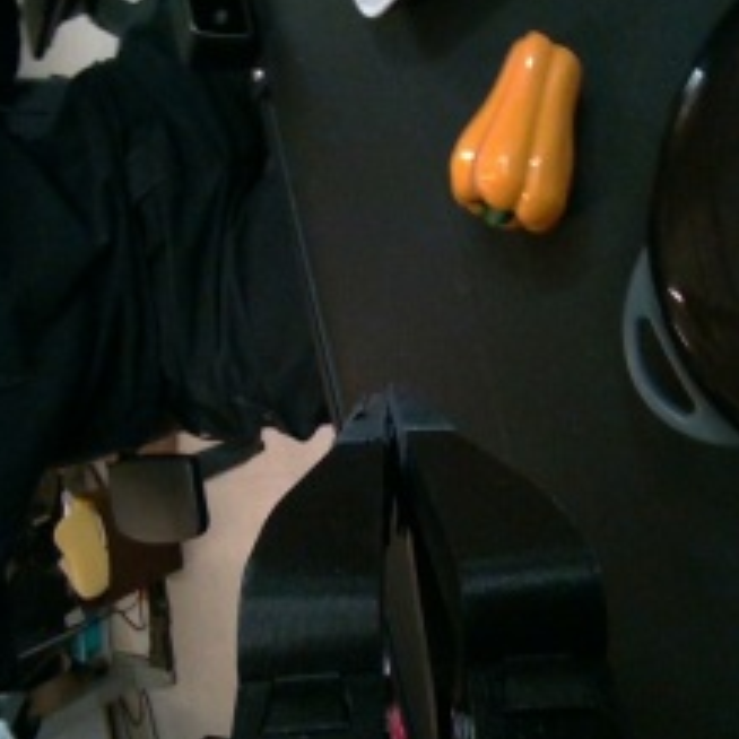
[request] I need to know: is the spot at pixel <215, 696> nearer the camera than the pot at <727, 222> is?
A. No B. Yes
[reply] A
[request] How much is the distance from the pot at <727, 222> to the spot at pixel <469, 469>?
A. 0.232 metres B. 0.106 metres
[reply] B
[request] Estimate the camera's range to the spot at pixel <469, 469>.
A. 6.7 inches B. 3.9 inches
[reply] B
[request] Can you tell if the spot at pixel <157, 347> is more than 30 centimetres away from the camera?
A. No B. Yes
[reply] B
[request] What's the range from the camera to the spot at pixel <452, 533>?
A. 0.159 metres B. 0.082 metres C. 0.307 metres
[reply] B
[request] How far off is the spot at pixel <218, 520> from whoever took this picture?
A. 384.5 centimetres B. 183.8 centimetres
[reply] B
